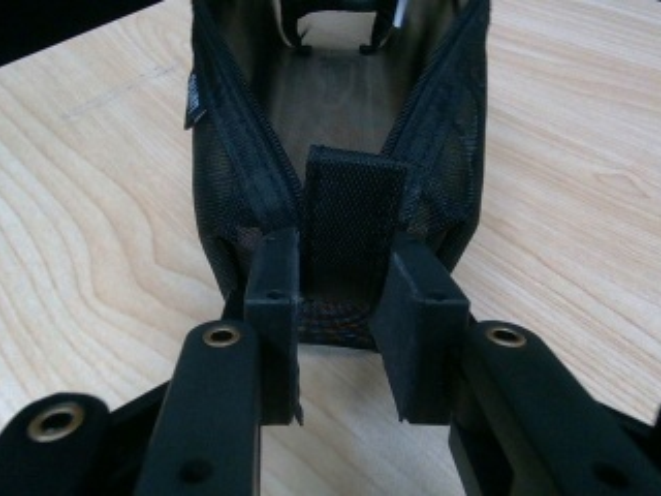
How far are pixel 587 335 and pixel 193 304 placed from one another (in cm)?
13.6

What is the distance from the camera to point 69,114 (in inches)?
9.02

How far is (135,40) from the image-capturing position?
0.281 meters

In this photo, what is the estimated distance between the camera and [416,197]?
0.100 metres

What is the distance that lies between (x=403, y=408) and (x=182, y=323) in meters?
0.096

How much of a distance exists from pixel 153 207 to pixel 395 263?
13.6cm

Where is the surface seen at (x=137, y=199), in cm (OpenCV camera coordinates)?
(-8.5, -2.1, 19.1)

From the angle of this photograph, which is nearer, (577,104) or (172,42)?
(577,104)

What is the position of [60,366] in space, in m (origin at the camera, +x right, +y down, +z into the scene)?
(-0.090, 0.040, 0.142)

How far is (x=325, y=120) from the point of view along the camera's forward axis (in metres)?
0.213

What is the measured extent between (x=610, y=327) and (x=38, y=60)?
330 mm

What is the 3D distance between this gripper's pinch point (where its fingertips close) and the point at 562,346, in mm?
91

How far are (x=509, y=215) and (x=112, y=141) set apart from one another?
0.188 metres

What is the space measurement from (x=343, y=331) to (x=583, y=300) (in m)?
0.092

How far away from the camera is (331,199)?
3.35 inches

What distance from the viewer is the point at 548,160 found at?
213 mm

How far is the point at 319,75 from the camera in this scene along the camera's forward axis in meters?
0.236

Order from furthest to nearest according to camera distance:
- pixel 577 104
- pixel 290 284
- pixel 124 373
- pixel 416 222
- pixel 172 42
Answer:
pixel 172 42, pixel 577 104, pixel 124 373, pixel 416 222, pixel 290 284

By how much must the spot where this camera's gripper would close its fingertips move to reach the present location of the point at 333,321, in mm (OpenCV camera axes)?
(1, 14, 10)

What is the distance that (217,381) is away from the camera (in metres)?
0.060

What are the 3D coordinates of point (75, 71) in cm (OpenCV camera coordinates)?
(-15.4, -10.7, 25.7)

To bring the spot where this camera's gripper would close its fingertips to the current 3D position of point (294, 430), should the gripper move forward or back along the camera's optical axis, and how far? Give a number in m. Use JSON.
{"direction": "forward", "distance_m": 0.020}

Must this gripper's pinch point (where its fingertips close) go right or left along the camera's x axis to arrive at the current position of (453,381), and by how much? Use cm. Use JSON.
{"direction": "right", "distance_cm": 2.2}

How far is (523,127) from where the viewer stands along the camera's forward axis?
0.229 metres

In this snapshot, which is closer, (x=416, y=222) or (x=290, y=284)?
(x=290, y=284)

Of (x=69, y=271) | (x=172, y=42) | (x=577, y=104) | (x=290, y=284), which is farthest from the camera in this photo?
(x=172, y=42)

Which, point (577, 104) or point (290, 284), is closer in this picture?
point (290, 284)
